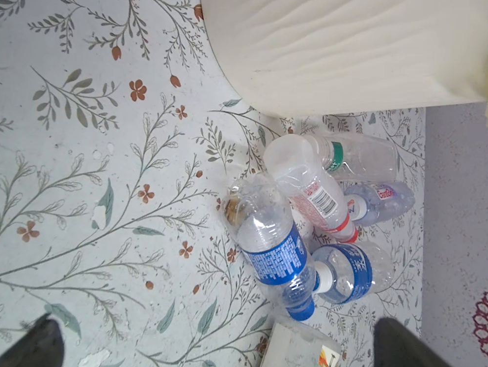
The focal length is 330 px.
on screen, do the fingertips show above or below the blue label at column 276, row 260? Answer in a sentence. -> In the picture, the fingertips are below the blue label at column 276, row 260.
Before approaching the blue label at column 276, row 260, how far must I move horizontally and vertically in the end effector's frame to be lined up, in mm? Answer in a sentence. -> The sideways and vertical offset from the gripper's axis to the blue label at column 276, row 260 is 52 mm to the right and 133 mm down.
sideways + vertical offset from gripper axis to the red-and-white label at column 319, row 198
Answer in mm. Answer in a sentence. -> The gripper should go 107 mm to the right and 114 mm down.
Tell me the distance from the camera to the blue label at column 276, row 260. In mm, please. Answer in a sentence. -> The depth is 302 mm.
